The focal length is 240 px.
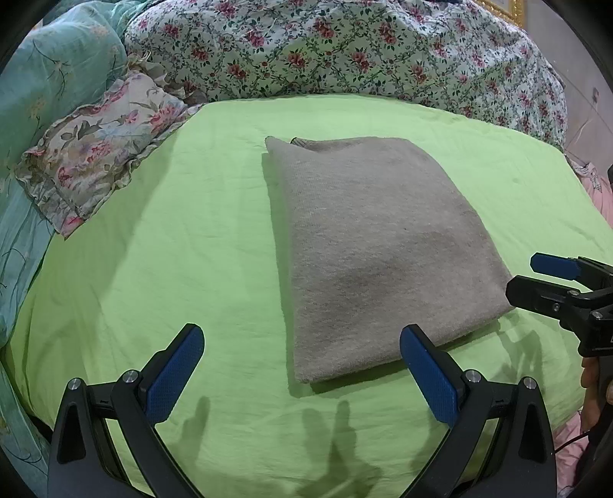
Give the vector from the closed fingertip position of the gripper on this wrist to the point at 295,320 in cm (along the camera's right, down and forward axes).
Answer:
(-0.5, 1.4, 4.1)

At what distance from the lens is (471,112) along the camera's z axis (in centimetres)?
44.1

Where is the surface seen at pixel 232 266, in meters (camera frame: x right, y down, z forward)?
(-0.073, 0.012, 0.241)

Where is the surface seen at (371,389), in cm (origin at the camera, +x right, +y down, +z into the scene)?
(5.6, 10.9, 16.5)

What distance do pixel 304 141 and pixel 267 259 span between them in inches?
8.01

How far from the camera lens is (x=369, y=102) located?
43.7 cm

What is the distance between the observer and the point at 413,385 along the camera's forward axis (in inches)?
6.38

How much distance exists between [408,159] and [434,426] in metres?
0.30

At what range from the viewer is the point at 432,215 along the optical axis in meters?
0.21

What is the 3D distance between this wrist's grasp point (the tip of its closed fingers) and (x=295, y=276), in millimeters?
57

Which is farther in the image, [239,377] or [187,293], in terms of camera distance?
[187,293]

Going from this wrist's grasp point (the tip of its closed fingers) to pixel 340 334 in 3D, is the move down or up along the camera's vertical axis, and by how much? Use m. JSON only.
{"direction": "down", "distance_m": 0.024}

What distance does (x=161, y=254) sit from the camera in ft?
0.83

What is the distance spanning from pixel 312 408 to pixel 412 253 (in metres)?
0.15

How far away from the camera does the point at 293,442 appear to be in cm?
14.1

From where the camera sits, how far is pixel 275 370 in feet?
0.59

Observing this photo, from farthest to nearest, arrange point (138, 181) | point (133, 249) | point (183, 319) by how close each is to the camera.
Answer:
point (138, 181)
point (133, 249)
point (183, 319)

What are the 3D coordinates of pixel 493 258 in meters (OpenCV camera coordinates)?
(0.206, 0.004, 0.194)

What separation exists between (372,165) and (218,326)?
0.24m

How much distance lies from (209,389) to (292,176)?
21.5 centimetres

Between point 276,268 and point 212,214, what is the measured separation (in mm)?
122

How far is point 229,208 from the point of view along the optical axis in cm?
29.2

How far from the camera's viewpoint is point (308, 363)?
154mm

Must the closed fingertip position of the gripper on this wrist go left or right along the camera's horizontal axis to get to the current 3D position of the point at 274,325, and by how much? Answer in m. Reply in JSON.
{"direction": "left", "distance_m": 0.024}

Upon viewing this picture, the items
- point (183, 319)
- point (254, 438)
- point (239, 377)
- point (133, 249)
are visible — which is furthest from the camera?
point (133, 249)

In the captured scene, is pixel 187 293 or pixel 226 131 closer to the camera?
pixel 187 293

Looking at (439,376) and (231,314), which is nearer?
(439,376)
